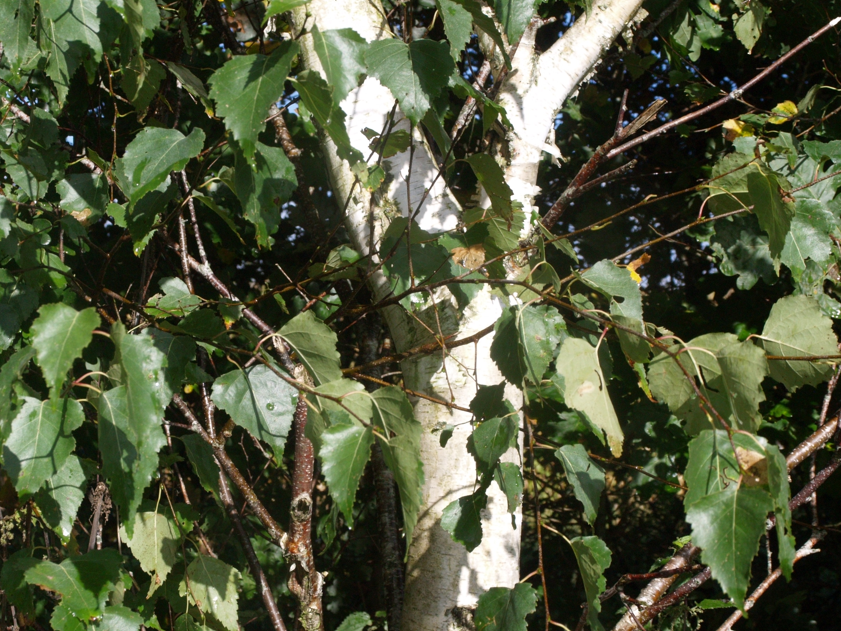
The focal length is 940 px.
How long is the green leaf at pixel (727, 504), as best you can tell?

Approximately 6.2 centimetres

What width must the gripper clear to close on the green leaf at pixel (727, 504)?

Approximately 3.2 centimetres

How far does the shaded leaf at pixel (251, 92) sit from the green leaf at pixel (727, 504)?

Approximately 23.6 centimetres

